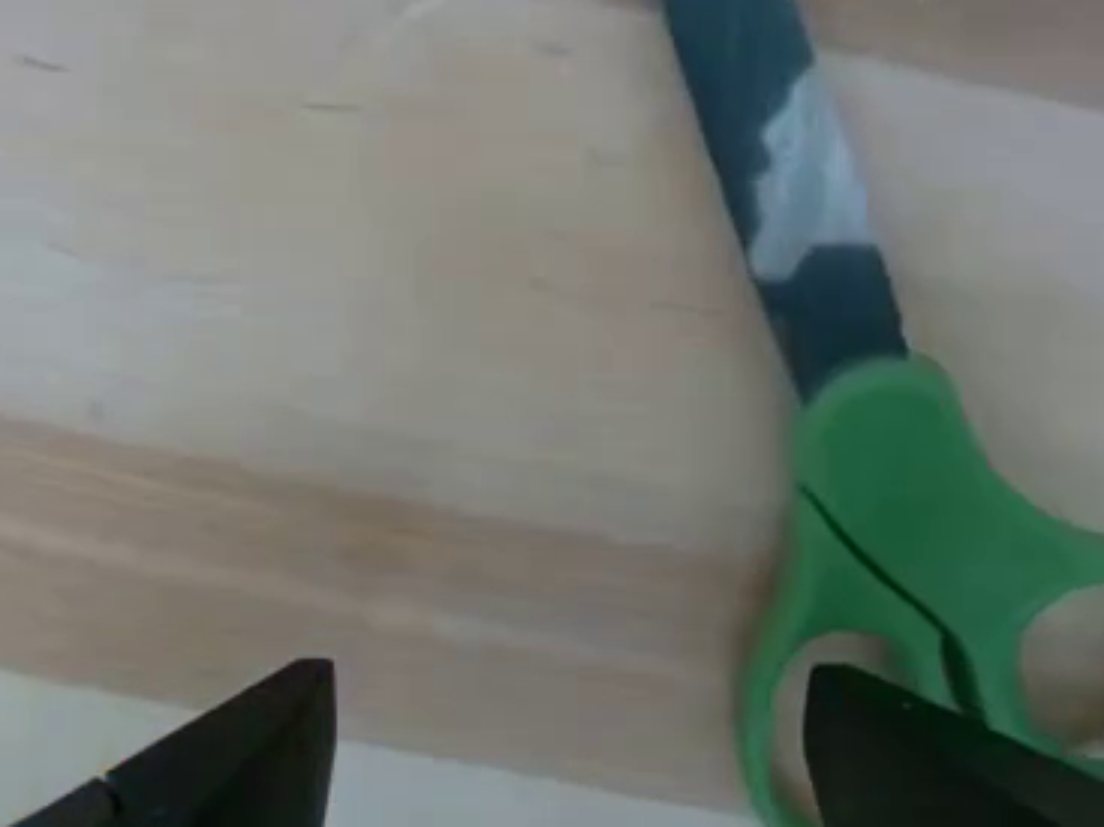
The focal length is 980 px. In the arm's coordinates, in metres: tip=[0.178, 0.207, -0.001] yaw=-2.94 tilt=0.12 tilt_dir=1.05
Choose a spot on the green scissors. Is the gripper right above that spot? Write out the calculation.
Green scissors: pixel (934, 560)
Going straight down, the gripper lands at: (578, 628)
Error right in the image ≈ 0.040 m
Error up in the image ≈ 0.014 m
Image right, in the arm's axes = (cos(yaw), sin(yaw)) = (cos(-2.94), sin(-2.94)) = (-0.980, -0.200)
Image up, in the arm's axes = (-sin(yaw), cos(yaw)) = (0.200, -0.980)
Move = error right * image right + error up * image up = 0.040 * (-0.980, -0.200) + 0.014 * (0.200, -0.980) = (-0.036, -0.022) m
Goal = tip + move = (0.178, 0.207) + (-0.036, -0.022) = (0.142, 0.185) m
Distance to move = sqrt((-0.036)^2 + (-0.022)^2) = 0.042 m
Lined up (within 0.02 m)? 0.042 >= 0.02, so no
